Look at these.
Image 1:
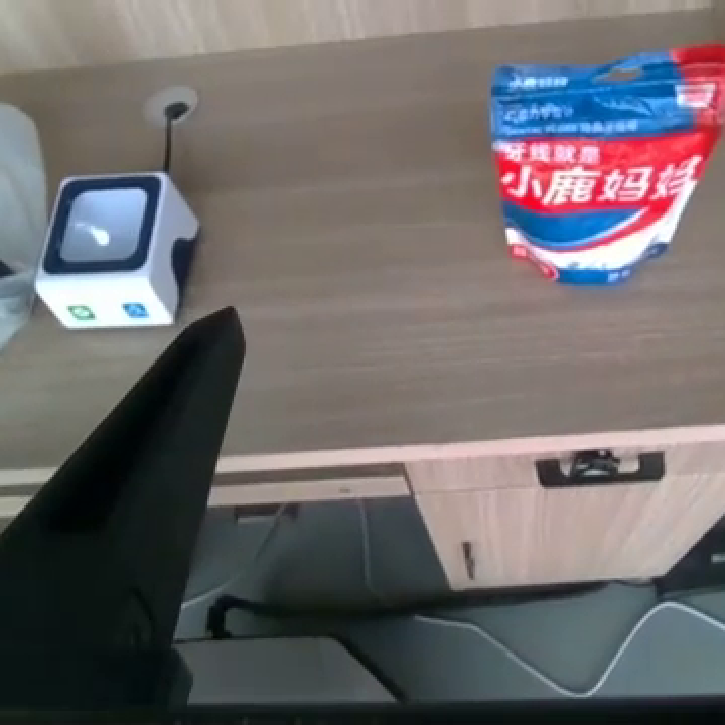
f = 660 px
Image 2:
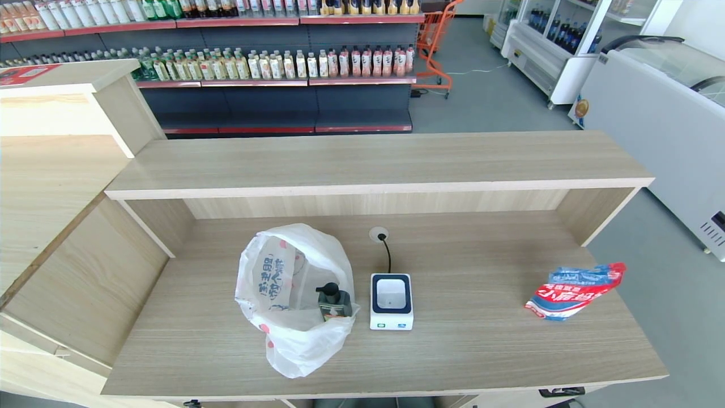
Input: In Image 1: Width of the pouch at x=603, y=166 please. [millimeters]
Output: 142 millimetres
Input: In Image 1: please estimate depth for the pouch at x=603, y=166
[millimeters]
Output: 439 millimetres
